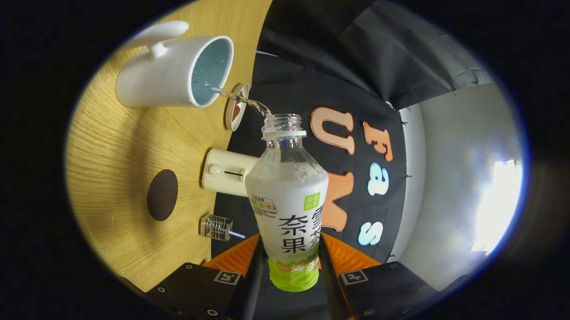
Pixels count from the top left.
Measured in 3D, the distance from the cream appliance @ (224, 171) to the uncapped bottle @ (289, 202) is 337 mm.
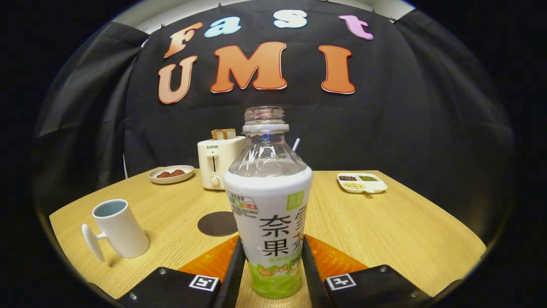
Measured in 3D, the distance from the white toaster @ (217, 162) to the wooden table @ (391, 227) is 437 mm.
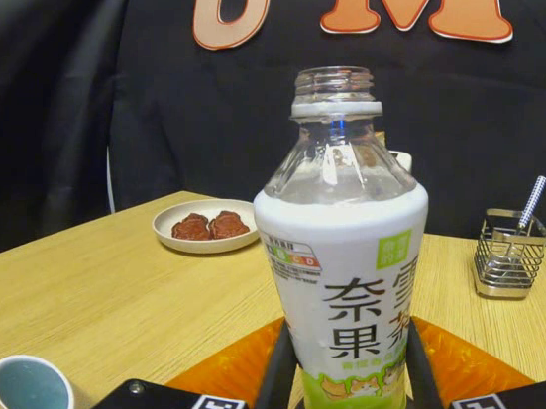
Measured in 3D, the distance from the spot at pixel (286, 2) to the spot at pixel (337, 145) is 587 mm.
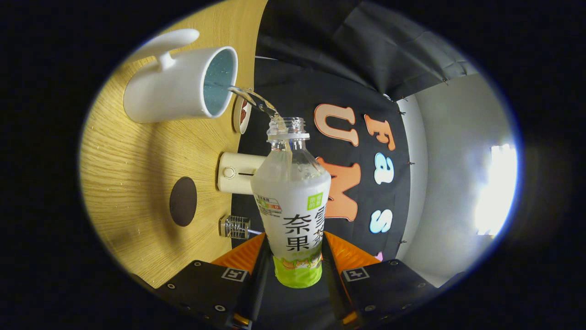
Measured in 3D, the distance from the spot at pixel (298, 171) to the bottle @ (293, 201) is 20 mm.
